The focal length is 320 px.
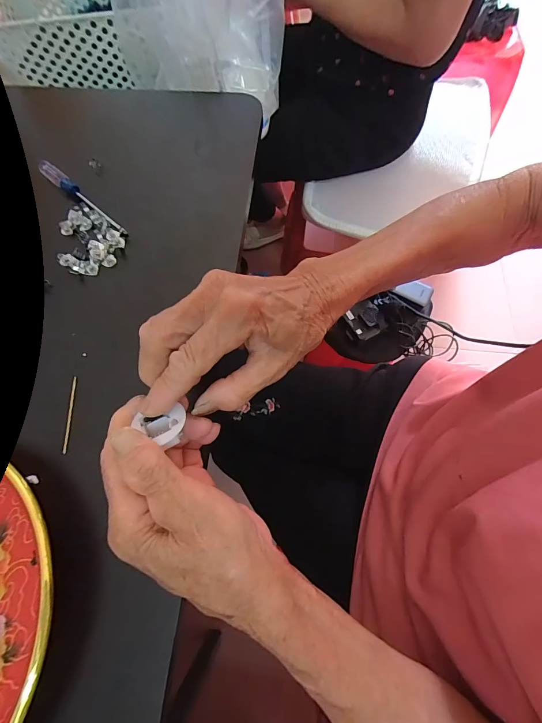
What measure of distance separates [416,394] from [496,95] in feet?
3.476

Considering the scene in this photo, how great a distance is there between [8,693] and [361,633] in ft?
0.660

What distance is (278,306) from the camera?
19.0 cm

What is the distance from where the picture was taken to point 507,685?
0.201m

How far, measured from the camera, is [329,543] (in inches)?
13.80

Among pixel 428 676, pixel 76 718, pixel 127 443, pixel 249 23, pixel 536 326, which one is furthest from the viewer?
pixel 536 326

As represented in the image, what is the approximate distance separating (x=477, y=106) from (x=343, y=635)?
1.237 m

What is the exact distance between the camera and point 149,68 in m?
0.488

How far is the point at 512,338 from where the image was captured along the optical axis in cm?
117.4

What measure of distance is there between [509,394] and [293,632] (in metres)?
0.239

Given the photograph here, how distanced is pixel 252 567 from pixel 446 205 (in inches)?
11.36

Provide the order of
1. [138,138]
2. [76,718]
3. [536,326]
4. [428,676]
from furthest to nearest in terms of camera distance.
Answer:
[536,326] > [138,138] > [76,718] > [428,676]

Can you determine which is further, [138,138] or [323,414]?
[138,138]

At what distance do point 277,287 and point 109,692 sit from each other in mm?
475

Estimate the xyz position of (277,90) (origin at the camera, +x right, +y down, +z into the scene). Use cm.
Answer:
(0.9, -42.0, 50.1)

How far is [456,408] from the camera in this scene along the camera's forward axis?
0.311 metres

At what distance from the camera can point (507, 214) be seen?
260 mm

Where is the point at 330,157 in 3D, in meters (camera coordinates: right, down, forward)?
(0.146, -0.500, 0.792)

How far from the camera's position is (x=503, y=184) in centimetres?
26.0

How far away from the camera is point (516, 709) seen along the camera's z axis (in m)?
0.197

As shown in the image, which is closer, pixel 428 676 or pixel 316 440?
pixel 428 676

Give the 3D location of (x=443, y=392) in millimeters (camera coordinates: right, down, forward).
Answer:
(191, 35, 358)

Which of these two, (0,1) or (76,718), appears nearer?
(76,718)
